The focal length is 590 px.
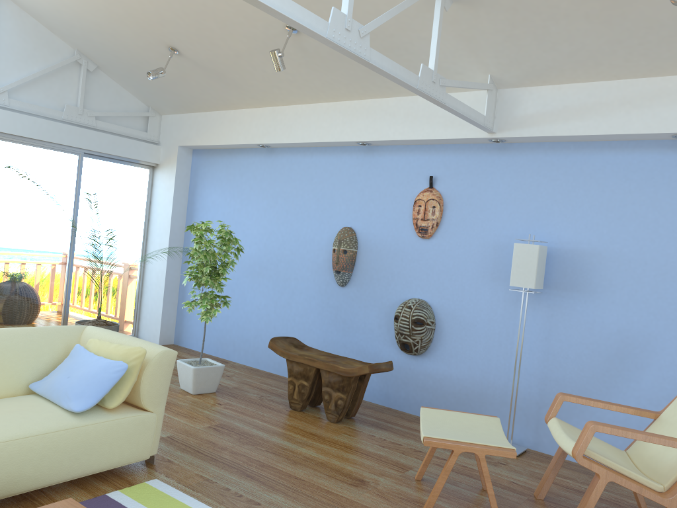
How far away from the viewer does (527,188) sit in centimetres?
429

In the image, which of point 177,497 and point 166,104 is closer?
point 177,497

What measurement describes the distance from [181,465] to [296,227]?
278 cm

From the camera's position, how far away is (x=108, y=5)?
191 inches

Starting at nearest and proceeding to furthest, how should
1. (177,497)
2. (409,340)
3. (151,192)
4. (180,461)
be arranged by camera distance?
(177,497)
(180,461)
(409,340)
(151,192)

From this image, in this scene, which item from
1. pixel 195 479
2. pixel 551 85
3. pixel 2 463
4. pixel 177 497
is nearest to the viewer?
pixel 2 463

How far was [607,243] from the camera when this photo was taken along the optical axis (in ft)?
12.9

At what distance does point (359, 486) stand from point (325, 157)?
3.11m

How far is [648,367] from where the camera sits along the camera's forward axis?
377 centimetres

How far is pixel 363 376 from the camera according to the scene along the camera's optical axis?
4378mm

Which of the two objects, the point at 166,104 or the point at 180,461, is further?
the point at 166,104

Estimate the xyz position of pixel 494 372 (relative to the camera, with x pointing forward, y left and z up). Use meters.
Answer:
(4.38, -1.16, -0.89)

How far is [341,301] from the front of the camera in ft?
17.2

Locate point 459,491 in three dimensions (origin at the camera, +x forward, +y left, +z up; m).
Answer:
(3.30, -0.68, -1.34)

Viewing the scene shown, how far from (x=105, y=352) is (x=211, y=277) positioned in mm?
1581

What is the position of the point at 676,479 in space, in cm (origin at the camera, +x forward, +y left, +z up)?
(276, -159, -106)

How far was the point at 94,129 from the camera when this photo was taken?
6.04 m

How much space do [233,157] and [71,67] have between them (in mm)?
1787

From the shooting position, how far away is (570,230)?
4093mm

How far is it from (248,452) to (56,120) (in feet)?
13.0

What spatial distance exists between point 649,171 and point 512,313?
52.1 inches

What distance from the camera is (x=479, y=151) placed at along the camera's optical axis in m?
4.53
